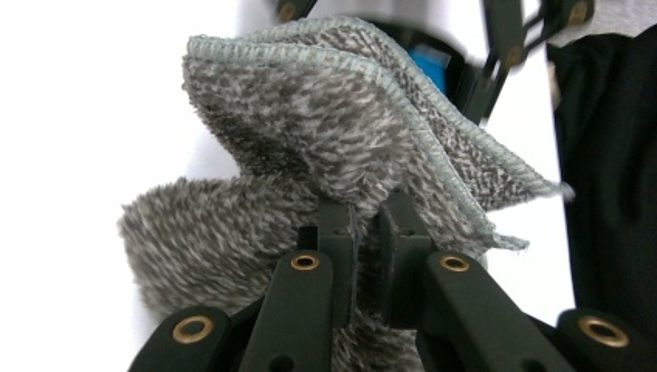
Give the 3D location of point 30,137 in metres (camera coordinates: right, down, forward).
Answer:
(-0.141, -0.023, 0.158)

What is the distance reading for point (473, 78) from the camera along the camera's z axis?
0.133 metres

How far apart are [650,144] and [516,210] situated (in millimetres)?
157

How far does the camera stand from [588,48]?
311 millimetres

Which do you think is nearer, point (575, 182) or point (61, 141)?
point (61, 141)

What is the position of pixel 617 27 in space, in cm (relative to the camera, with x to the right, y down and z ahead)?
(86.9, -48.0, 100.6)

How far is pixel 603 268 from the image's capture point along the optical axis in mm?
227

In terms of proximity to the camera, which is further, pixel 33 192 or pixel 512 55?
pixel 33 192

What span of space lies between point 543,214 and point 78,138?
9.22 inches

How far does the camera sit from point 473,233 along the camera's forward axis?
97 mm

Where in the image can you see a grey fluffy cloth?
(333, 130)

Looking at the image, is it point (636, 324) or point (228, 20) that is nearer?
point (228, 20)

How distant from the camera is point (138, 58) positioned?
17.2cm

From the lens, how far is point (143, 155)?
0.161 metres

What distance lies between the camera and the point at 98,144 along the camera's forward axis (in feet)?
0.526

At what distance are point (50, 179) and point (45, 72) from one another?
0.182 feet

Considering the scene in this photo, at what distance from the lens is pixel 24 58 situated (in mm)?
166

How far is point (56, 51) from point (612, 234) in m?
0.346
